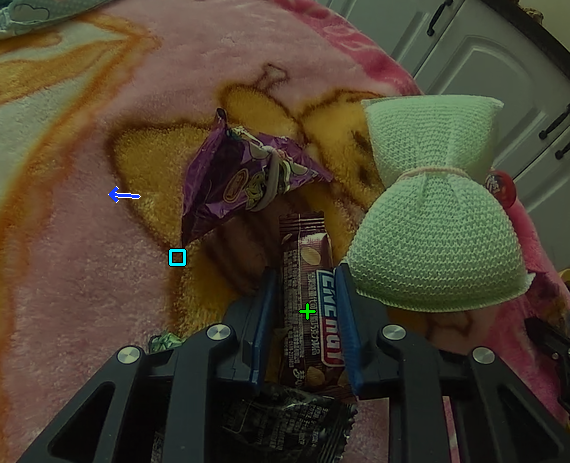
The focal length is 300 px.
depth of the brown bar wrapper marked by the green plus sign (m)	0.106
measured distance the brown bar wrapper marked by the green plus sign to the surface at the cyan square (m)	0.058
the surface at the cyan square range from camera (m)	0.119
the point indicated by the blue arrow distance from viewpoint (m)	0.121
